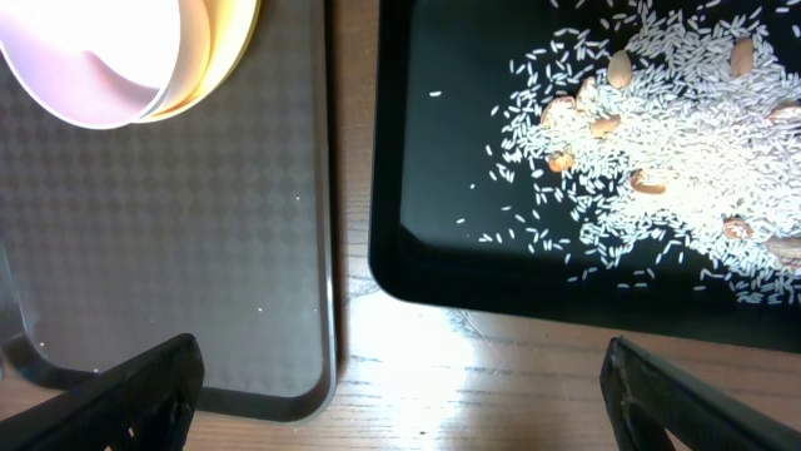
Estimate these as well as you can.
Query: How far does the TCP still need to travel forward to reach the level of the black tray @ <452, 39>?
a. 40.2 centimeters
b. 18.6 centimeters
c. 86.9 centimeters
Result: b
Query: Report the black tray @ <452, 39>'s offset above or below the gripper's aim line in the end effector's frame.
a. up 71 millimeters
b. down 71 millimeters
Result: a
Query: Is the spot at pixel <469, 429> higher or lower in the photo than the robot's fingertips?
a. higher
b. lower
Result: b
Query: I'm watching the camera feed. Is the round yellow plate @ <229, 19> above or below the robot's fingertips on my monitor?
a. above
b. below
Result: a
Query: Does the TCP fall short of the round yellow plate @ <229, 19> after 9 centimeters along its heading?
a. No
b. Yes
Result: b
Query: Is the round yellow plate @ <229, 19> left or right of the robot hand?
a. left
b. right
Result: a
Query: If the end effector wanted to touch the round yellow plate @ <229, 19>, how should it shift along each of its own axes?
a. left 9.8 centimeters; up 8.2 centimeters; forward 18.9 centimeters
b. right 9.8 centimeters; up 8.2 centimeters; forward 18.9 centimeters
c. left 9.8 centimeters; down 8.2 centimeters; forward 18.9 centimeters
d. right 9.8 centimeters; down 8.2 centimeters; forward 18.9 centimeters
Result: a
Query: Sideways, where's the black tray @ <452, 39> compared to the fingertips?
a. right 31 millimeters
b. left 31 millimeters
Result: a
